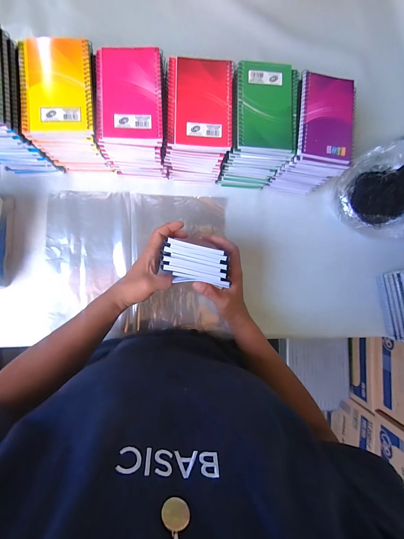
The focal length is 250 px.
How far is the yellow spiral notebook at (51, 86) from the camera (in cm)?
33.7
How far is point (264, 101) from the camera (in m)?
0.353
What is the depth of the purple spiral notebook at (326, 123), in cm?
37.3
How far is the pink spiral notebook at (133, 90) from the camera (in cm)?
34.4
